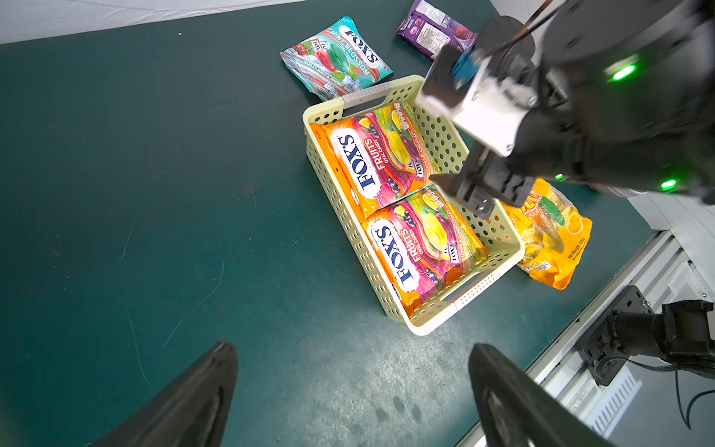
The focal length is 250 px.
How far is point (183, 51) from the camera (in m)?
0.383
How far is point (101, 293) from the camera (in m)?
0.282
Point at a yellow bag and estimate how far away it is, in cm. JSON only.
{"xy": [552, 228], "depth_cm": 41.0}
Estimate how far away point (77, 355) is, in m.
0.264
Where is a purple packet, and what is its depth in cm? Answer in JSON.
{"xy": [428, 28], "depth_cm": 50.4}
